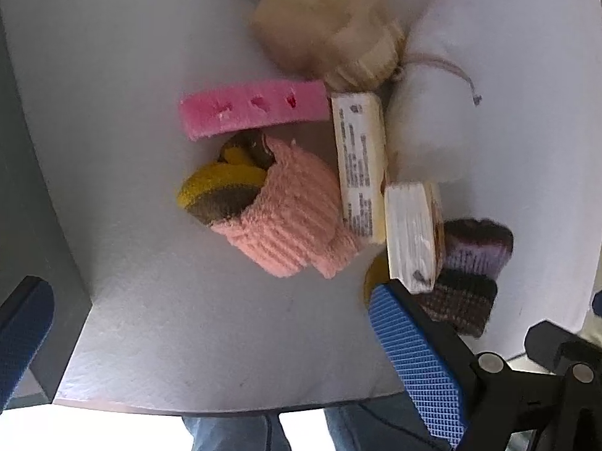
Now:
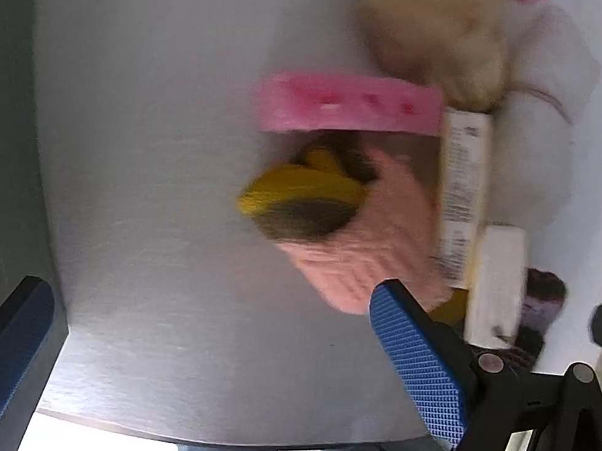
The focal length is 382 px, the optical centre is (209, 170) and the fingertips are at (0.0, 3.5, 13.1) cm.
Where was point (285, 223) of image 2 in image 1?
[209, 209]
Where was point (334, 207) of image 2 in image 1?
[244, 190]
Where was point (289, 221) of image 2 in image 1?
[212, 207]
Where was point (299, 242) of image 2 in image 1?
[222, 222]
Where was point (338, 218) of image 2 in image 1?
[247, 199]
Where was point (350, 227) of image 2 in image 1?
[255, 204]
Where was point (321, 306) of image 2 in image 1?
[261, 274]
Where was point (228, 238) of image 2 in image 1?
[179, 228]
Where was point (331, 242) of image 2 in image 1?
[244, 218]
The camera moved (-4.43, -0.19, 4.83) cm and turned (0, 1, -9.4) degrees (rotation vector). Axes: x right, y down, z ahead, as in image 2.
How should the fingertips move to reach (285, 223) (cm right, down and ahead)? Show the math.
In image 1: (209, 209)
Lens distortion: small
Corrected for the turn = (209, 209) rotated by (0, -1, 9.4) degrees = (196, 208)
Shift in x = 196 - 285 = -89 px
Pixels from centre = 196 - 209 = -13 px
Depth = (focal length × move right - pixels from centre × move ahead) / shift = (382 × (-4.43) - (-13) × 4.83) / (-89) = (-1692.26 - (-62.79)) / (-89) = -1629.47 / (-89) = 18.3 cm
Right of the camera = (x - centre x) × depth / focal length = (285 - 209) × 18.3 / 382 = 3.6 cm
Down from the camera = (y - centre y) × depth / focal length = (223 - 170) × 18.3 / 382 = 2.5 cm
From the fingertips = (right, down, depth) - fingertips = (3.6, 2.5, 18.3) - (0.0, 3.5, 13.1) = (3.6, -1.0, 5.2) cm
Would the fingertips close on that exact spot? no
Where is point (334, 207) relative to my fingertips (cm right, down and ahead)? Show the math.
In image 1: (244, 190)
Lens distortion: small
Corrected for the turn = (244, 190) rotated by (0, -1, 9.4) degrees = (234, 195)
Shift in x = 234 - 334 = -100 px
Pixels from centre = 234 - 209 = 25 px
Depth = (focal length × move right - pixels from centre × move ahead) / shift = (382 × (-4.43) - 25 × 4.83) / (-100) = (-1692.26 - 120.75) / (-100) = -1813.01 / (-100) = 18.1 cm
Right of the camera ≈ 6.2 cm
Down from the camera ≈ 1.8 cm
From the fingertips = (right, down, depth) - fingertips = (6.2, 1.8, 18.1) - (0.0, 3.5, 13.1) = (6.2, -1.7, 5.0) cm
Would the fingertips close on that exact spot? no
